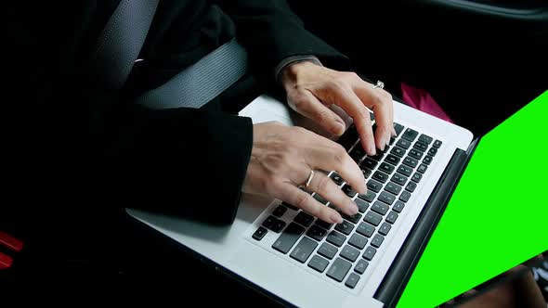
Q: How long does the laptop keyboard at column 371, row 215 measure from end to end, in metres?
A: 0.243 m
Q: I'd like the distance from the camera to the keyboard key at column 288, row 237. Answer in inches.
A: 37.9 in
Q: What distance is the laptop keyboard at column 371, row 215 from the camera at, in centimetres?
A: 101.3 cm
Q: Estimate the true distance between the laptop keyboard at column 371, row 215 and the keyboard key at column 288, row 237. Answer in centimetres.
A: 12.7 cm
